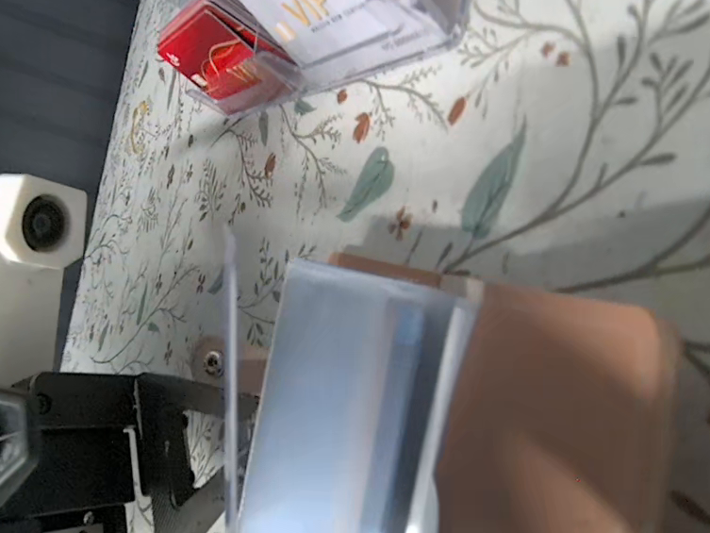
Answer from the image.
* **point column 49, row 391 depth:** 225 millimetres.
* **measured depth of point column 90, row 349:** 568 millimetres.
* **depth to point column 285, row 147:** 300 millimetres.
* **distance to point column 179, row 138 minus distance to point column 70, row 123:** -260 millimetres.
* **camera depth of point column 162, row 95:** 529 millimetres.
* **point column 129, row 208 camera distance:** 550 millimetres.
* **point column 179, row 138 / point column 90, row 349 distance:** 232 millimetres.
